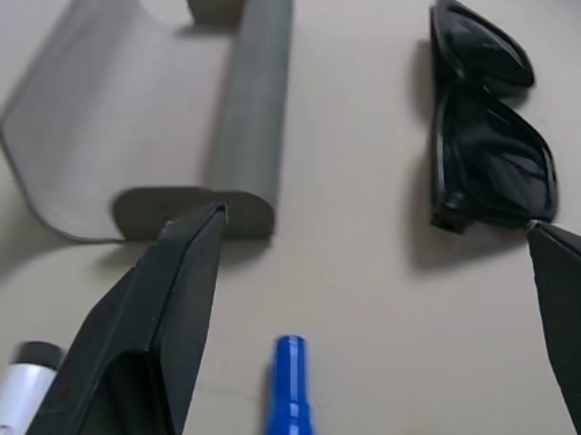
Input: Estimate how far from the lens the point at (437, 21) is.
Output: 25.4 cm
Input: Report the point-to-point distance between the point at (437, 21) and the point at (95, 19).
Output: 15.8 cm
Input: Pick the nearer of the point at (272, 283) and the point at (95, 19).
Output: the point at (272, 283)
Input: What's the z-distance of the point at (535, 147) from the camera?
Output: 21.1 cm
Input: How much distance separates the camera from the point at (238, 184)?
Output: 18.6 cm
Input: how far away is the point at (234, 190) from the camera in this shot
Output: 18.4 cm
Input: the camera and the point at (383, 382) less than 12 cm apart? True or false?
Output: false
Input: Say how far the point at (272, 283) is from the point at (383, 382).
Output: 5.2 cm
